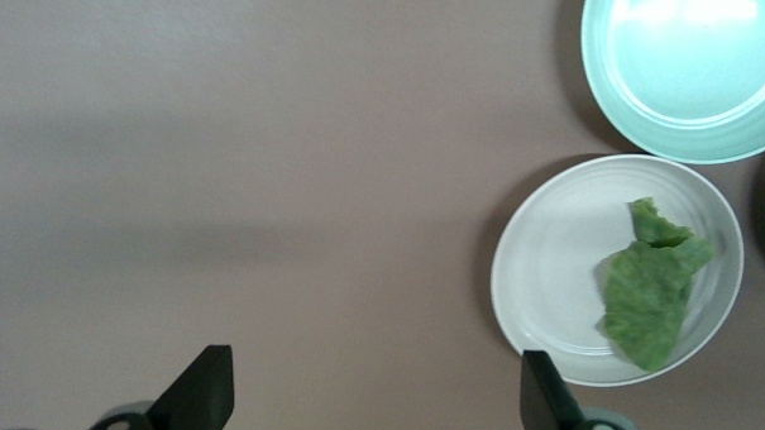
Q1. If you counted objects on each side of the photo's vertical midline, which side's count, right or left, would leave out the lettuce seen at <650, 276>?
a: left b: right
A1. a

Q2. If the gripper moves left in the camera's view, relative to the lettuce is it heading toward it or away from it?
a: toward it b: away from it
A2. b

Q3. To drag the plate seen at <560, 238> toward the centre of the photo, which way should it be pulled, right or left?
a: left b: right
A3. a

